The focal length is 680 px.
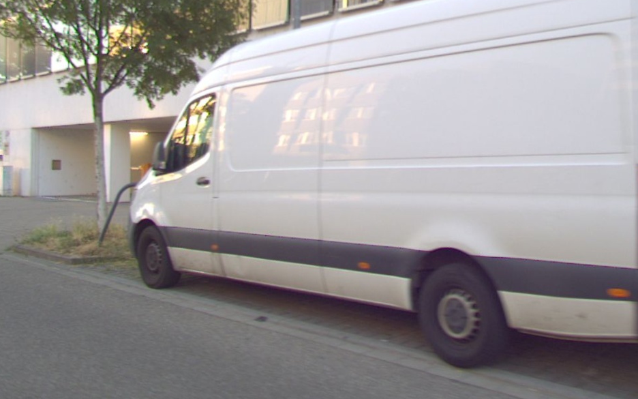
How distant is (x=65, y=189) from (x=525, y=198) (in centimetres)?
2415

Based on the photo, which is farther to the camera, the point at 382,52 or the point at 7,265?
the point at 7,265

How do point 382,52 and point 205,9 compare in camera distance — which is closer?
point 382,52

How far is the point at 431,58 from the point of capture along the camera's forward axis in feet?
15.5

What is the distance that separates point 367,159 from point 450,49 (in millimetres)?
1066

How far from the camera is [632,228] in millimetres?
3556

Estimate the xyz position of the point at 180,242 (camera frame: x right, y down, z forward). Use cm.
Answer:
(-136, 41, 723)

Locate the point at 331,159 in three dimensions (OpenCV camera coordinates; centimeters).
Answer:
(11, -31, 548)

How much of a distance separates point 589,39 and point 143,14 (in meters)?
7.46

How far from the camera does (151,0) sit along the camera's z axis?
9985 mm

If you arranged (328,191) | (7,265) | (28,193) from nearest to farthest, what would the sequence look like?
(328,191) → (7,265) → (28,193)

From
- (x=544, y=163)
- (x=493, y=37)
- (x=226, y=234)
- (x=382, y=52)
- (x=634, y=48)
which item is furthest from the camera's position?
(x=226, y=234)

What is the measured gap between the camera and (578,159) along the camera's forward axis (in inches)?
150

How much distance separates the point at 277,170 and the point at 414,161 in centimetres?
156

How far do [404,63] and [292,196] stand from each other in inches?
61.6

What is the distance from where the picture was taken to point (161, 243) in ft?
24.8

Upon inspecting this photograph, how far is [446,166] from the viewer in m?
4.54

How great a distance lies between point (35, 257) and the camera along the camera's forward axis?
35.2ft

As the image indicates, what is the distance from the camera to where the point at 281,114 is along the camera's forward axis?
19.7ft

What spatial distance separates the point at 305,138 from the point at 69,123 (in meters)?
18.5

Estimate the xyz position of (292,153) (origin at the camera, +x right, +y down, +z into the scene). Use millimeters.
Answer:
(-206, -385, 5870)

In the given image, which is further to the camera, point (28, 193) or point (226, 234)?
point (28, 193)

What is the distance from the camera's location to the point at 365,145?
204 inches
